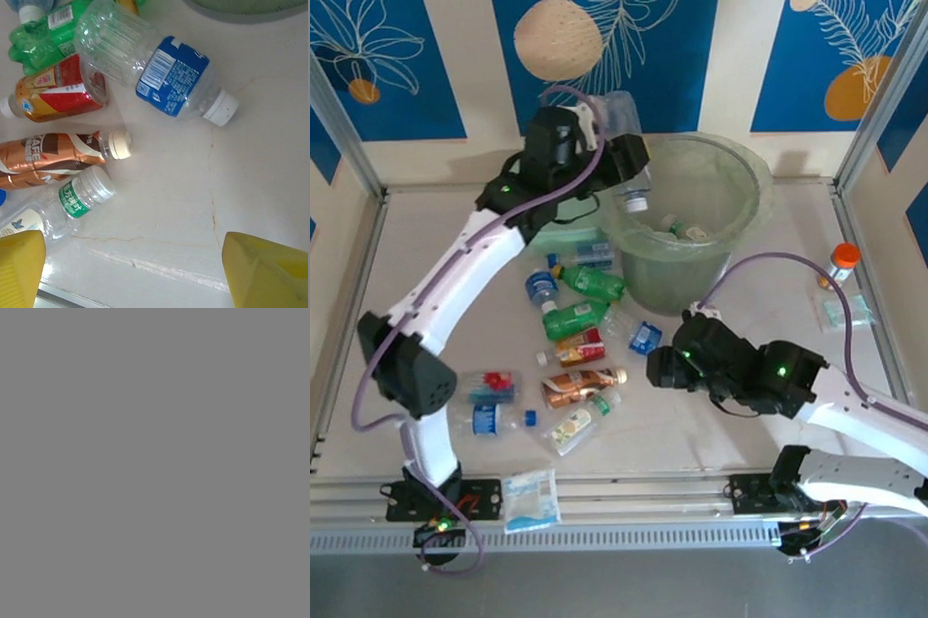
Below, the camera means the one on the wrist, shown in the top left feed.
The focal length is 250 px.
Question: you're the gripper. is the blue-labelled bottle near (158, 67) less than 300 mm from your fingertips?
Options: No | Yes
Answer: Yes

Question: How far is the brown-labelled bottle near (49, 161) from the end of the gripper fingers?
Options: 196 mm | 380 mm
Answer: 196 mm

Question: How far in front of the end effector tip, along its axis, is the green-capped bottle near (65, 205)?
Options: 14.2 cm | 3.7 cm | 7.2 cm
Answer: 14.2 cm

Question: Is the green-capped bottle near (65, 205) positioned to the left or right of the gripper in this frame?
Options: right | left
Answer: left

